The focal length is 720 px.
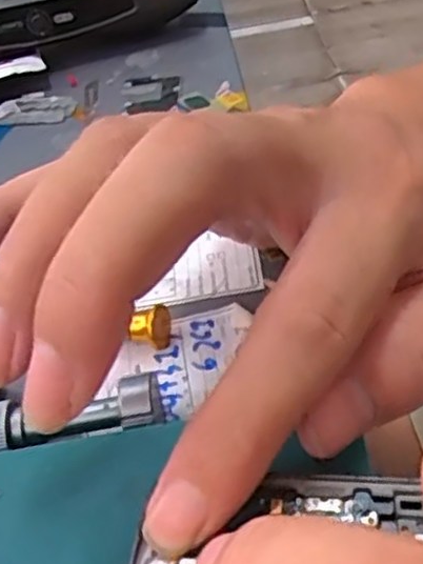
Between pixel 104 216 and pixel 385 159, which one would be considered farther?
pixel 385 159

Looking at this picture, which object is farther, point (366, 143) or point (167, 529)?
point (366, 143)

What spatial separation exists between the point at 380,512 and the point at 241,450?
0.034 m

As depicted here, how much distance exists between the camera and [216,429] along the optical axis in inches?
5.85

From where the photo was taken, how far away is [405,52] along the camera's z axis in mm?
1730

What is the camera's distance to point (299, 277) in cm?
15.5

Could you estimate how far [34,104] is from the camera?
0.336 m

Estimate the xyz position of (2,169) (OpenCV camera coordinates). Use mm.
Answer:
(-88, -48, 309)

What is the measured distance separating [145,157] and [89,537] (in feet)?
0.284

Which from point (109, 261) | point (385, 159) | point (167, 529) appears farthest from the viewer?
point (385, 159)

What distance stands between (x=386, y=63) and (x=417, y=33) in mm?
142

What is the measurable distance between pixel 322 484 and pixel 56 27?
27.1 centimetres

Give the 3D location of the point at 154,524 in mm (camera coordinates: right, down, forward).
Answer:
(-12, 50, 156)

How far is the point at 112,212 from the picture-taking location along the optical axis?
0.431 ft

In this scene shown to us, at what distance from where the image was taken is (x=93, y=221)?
13.3 cm

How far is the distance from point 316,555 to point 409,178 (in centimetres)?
9.9

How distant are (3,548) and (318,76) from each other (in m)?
1.646

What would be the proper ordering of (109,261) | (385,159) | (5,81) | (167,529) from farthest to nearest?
(5,81) > (385,159) > (167,529) > (109,261)

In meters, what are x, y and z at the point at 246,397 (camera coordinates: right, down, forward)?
(0.007, 0.023, 0.147)

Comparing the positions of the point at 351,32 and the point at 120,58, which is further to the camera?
the point at 351,32

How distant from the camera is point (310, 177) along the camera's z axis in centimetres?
16.6

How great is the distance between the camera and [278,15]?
2.019 metres

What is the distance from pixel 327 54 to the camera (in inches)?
65.62
